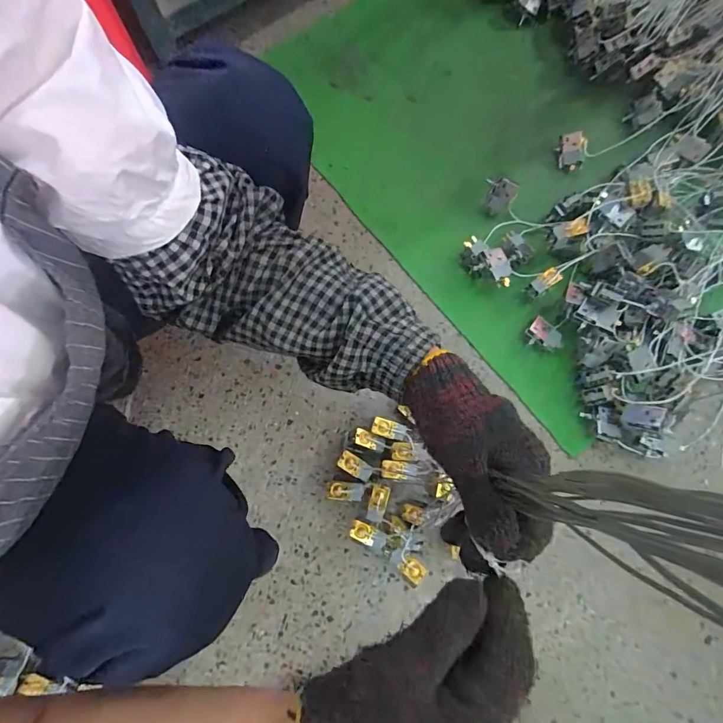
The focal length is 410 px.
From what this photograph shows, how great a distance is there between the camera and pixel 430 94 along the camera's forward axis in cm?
77.0

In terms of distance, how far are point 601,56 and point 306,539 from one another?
92.4 centimetres

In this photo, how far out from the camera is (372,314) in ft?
0.984

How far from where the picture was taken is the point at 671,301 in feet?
1.832

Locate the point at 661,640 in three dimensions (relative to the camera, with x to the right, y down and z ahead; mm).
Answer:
(412, 383, 564)

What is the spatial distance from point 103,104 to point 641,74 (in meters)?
0.847

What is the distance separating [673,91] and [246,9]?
726mm

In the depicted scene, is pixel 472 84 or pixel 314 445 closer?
pixel 314 445

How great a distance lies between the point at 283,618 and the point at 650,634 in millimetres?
508

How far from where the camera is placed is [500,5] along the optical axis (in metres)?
0.753

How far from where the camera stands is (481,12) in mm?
768

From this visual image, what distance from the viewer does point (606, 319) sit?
23.33 inches

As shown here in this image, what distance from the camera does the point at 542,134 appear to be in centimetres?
74.3

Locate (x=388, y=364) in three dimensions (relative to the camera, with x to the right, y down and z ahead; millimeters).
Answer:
(20, 2, 301)

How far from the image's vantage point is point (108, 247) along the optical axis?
26.1 centimetres

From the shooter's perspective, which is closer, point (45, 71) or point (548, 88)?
point (45, 71)

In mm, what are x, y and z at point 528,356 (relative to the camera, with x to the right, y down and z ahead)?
(267, -8, 656)

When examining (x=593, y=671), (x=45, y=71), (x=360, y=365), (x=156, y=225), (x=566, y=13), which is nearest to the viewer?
(x=45, y=71)

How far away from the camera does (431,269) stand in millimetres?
700

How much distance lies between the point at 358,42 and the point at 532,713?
44.49 inches

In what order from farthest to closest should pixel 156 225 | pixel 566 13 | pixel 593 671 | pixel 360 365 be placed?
pixel 566 13, pixel 593 671, pixel 360 365, pixel 156 225

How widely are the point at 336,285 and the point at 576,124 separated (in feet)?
2.275

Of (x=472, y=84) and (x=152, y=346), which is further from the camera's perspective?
(x=472, y=84)
